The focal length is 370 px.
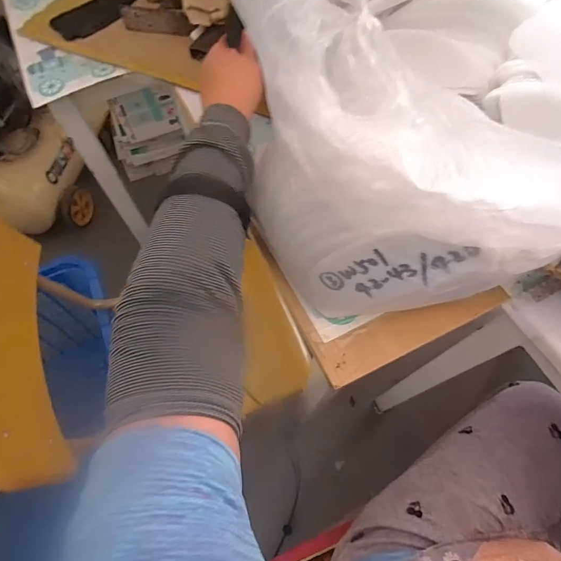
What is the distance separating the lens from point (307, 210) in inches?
12.63

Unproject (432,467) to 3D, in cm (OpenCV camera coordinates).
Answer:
(22.3, 27.4, 54.5)

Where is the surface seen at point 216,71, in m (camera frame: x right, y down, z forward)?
(-0.072, -0.236, 0.409)

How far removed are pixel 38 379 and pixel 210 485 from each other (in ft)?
1.444

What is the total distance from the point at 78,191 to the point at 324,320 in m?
1.265

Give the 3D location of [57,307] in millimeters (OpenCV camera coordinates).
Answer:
(-591, 71, 972)

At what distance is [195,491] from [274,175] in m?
0.259

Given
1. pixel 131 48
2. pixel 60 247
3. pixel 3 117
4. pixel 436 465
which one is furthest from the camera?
pixel 60 247

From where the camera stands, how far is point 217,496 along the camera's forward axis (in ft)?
0.645

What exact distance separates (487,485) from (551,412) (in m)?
0.180

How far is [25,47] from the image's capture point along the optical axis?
60.7 cm

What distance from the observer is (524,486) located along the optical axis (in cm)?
52.8

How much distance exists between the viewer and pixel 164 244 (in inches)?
11.33

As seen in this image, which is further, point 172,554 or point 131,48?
point 131,48

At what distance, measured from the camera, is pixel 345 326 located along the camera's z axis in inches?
15.66

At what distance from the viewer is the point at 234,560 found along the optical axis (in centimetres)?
18.8

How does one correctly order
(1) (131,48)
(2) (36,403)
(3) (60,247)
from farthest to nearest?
(3) (60,247) > (1) (131,48) > (2) (36,403)

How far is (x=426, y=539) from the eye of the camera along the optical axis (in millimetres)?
471

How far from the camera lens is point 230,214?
0.323 metres

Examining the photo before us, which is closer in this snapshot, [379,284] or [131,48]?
[379,284]

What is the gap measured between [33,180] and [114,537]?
131.3 centimetres

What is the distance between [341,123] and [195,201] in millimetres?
137

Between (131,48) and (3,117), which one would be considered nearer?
(131,48)
